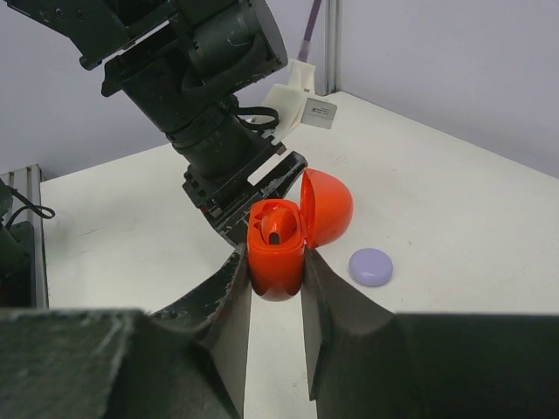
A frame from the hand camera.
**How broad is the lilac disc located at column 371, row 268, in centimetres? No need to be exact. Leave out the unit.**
5

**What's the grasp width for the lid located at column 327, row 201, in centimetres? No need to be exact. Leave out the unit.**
2

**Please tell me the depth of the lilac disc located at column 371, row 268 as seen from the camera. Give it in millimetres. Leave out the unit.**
380

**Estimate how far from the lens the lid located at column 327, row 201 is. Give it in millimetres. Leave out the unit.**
112

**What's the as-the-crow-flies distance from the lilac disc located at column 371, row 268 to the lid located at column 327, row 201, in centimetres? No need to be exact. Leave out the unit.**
29

